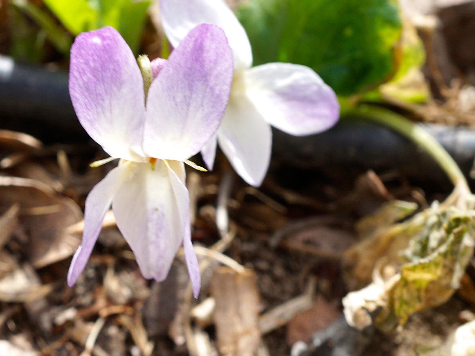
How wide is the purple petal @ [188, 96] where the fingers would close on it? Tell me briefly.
Close to 0.6 centimeters.

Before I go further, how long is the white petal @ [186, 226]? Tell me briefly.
Roughly 1.1 centimeters.

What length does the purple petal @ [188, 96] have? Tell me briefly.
around 1.1 centimeters

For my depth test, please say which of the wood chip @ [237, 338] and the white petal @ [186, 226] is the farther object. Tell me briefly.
That's the wood chip.

